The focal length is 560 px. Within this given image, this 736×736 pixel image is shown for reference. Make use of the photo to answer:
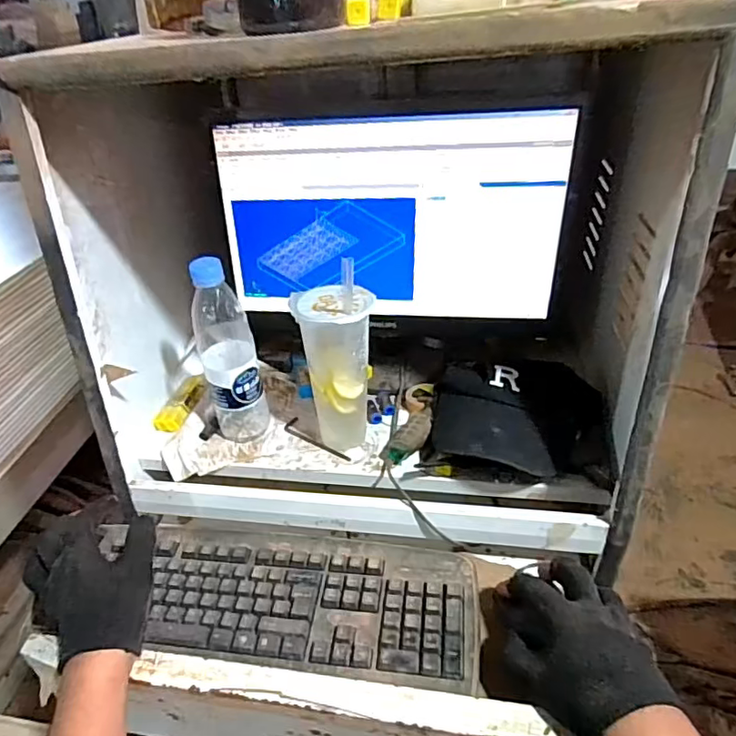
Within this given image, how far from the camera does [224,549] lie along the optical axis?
23.28 inches

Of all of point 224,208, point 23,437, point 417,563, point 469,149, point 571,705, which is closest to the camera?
point 571,705

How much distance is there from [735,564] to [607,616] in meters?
1.78

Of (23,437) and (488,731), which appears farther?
(23,437)

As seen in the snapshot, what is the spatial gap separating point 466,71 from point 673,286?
0.53m

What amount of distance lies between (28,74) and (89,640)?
0.45 meters

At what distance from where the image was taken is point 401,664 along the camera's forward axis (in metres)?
0.47

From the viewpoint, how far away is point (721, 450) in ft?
7.61

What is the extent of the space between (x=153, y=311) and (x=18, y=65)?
315 millimetres

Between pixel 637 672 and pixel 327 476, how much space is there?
35.6cm

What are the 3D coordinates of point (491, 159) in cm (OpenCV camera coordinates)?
(13.4, -22.6, 65.9)

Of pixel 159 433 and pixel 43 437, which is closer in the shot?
pixel 159 433

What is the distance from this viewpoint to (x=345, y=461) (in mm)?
646

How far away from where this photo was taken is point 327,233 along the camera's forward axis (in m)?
0.73

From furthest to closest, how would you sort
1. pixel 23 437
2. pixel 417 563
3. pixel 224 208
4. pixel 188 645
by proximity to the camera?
1. pixel 23 437
2. pixel 224 208
3. pixel 417 563
4. pixel 188 645

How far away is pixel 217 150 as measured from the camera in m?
0.70

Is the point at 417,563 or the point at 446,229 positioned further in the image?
the point at 446,229

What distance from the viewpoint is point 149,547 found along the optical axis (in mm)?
484

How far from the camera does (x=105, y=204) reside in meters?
0.63

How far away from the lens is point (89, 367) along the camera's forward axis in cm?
55.4

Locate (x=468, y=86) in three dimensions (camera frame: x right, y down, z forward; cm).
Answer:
(13.6, -38.5, 83.8)

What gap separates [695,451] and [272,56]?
8.119 ft

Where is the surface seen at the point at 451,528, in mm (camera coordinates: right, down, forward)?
(85, 168, 570)
